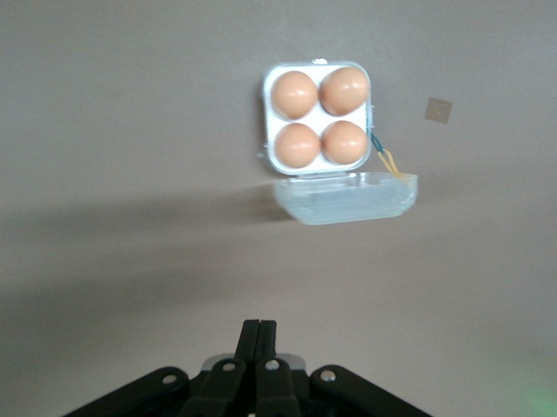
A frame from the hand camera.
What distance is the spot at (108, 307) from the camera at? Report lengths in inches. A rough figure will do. Depth: 14 inches.
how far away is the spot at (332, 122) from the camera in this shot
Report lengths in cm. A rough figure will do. Roughly 32 centimeters from the viewpoint.
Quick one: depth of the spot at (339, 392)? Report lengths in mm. Roughly 101 millimeters.
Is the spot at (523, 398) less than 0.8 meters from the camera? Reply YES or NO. YES
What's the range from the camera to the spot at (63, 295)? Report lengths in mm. Maybe 346 millimeters.
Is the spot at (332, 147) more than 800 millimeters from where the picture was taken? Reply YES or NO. NO
